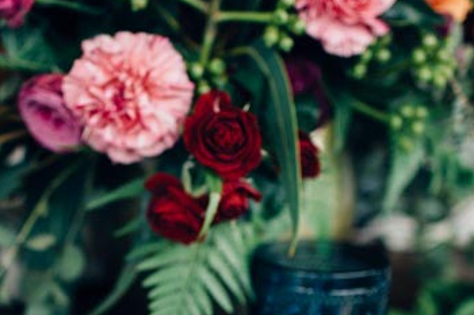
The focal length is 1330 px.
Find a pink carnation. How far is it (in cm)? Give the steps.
Position in the image: (129, 95)
Edges: (115, 34), (142, 157)
Size in the image = sqrt((142 - 115)**2 + (157 - 34)**2) = 126 px
True size ~ 6.5 cm
Distance from the camera = focal length * true size / size in the image = 1330 * 6.5 / 126 = 68.6 cm
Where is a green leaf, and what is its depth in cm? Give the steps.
Position in the image: (279, 125)
Edges: (262, 41), (297, 237)
Size in the image = sqrt((297 - 262)**2 + (237 - 41)**2) = 199 px
True size ~ 10.4 cm
Distance from the camera = focal length * true size / size in the image = 1330 * 10.4 / 199 = 69.5 cm
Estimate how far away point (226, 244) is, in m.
0.736
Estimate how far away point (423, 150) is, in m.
0.836
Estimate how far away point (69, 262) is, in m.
0.808
